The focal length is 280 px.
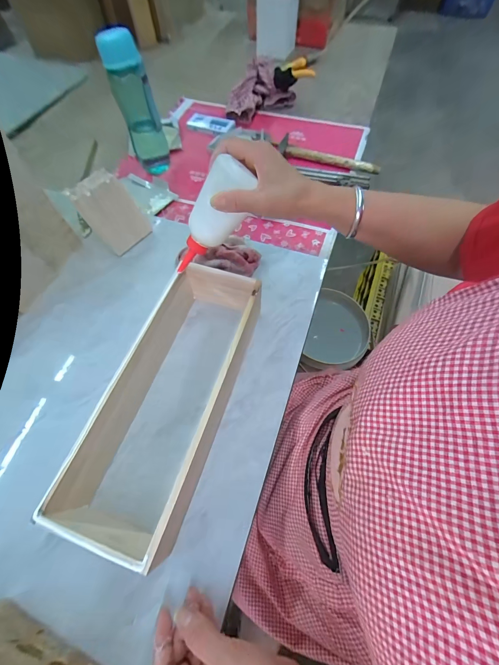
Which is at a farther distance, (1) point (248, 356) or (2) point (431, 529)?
(1) point (248, 356)

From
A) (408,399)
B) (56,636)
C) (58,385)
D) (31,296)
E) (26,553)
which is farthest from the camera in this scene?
(31,296)

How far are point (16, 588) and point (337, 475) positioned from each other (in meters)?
0.37

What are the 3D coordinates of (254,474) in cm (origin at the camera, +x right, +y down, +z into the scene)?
(0.7, 18.2, 35.2)

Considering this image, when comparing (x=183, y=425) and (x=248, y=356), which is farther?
(x=248, y=356)

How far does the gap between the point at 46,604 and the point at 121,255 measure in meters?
0.50

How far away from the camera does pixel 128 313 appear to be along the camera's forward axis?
471 mm

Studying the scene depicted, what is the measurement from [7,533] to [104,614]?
14.9 centimetres

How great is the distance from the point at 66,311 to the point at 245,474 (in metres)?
0.40

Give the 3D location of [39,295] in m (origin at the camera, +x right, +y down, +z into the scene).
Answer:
(-0.379, -0.068, 0.498)

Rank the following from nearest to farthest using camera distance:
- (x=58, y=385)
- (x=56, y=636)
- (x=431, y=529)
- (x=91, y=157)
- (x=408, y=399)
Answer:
(x=431, y=529)
(x=408, y=399)
(x=56, y=636)
(x=58, y=385)
(x=91, y=157)

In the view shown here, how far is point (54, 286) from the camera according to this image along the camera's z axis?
0.50 m

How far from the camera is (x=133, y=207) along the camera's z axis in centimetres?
52.8

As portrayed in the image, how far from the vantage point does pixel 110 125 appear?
0.77 meters

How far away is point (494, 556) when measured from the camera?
0.12 metres

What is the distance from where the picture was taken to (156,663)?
0.802 feet

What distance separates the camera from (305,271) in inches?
19.94

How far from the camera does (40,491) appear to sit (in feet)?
1.11

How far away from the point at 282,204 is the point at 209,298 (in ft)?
0.64

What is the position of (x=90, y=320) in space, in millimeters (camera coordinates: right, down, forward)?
(-271, -21, 469)

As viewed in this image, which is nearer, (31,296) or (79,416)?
(79,416)

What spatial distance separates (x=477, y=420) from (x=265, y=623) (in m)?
0.40

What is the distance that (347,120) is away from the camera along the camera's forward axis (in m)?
0.79
